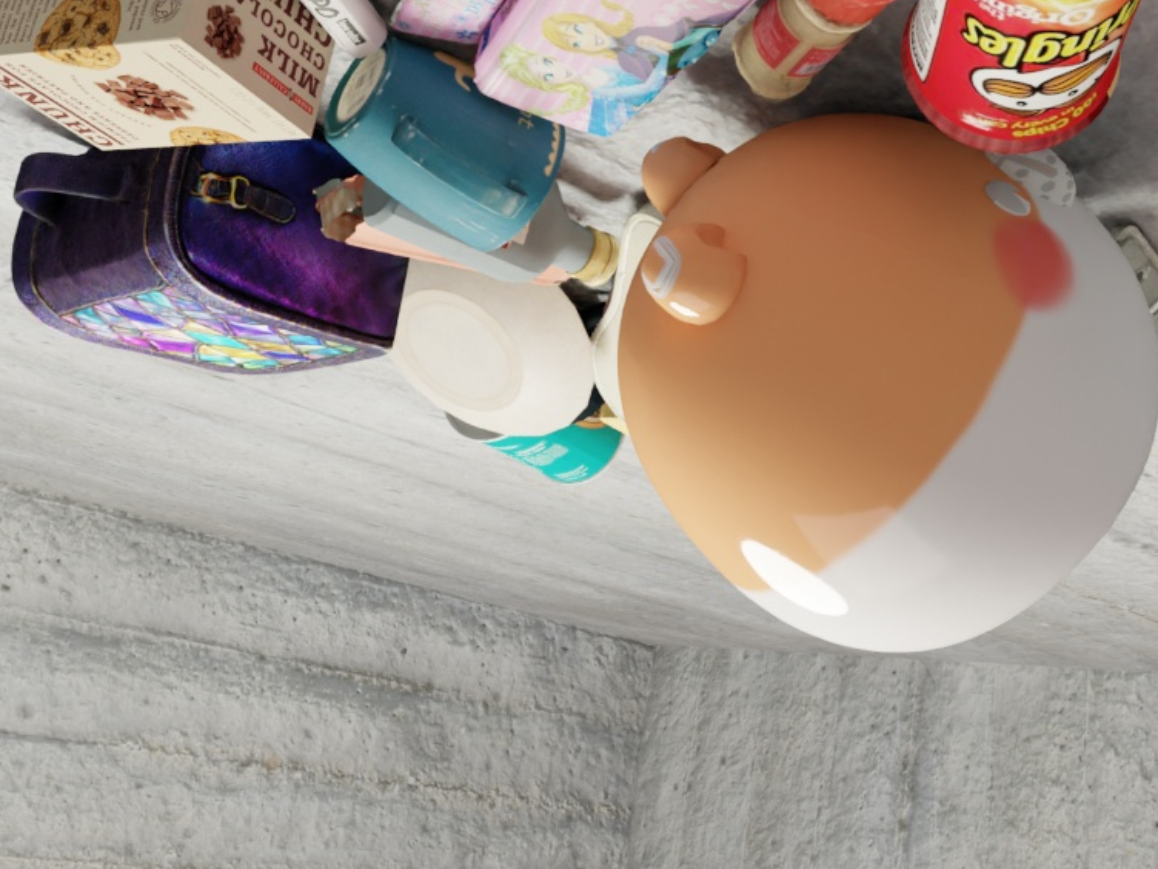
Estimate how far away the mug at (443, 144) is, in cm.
72.4
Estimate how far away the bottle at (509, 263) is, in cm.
83.9
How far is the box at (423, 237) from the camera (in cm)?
87.1
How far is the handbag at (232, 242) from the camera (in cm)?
87.9
